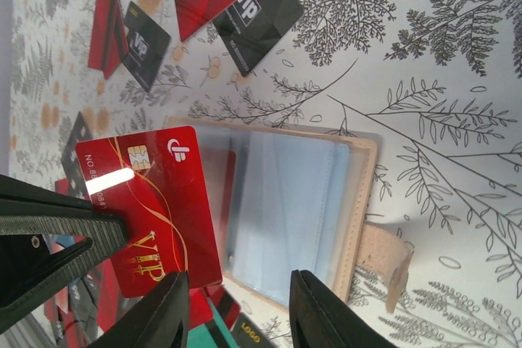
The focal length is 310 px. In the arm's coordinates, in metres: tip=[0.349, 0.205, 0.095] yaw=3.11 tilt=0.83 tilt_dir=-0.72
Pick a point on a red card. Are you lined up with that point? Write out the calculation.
Red card: at (142, 172)
Where the gripper would land, going straight down: (351, 248)
Error right in the image ~ -0.062 m
Error up in the image ~ 0.039 m
Image right, in the arm's axes = (cos(yaw), sin(yaw)) = (cos(3.11), sin(3.11)) = (-1.000, 0.032)
Image up, in the arm's axes = (-sin(yaw), cos(yaw)) = (-0.032, -1.000)
Move = error right * image right + error up * image up = -0.062 * (-1.000, 0.032) + 0.039 * (-0.032, -1.000) = (0.061, -0.041) m
New position = tip + move = (0.349, 0.205) + (0.061, -0.041) = (0.410, 0.164) m
Length of the move = sqrt(0.061**2 + (-0.041)**2) = 0.073 m
Lined up (within 0.02 m)? 0.073 >= 0.02, so no
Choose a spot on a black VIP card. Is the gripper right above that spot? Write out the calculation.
Black VIP card: at (255, 22)
Where the gripper would land, going straight down: (351, 248)
Error right in the image ~ -0.056 m
Error up in the image ~ 0.137 m
Image right, in the arm's axes = (cos(yaw), sin(yaw)) = (cos(3.11), sin(3.11)) = (-1.000, 0.032)
Image up, in the arm's axes = (-sin(yaw), cos(yaw)) = (-0.032, -1.000)
Move = error right * image right + error up * image up = -0.056 * (-1.000, 0.032) + 0.137 * (-0.032, -1.000) = (0.052, -0.139) m
New position = tip + move = (0.349, 0.205) + (0.052, -0.139) = (0.401, 0.066) m
Length of the move = sqrt(0.052**2 + (-0.139)**2) = 0.148 m
Lined up (within 0.02 m)? 0.148 >= 0.02, so no
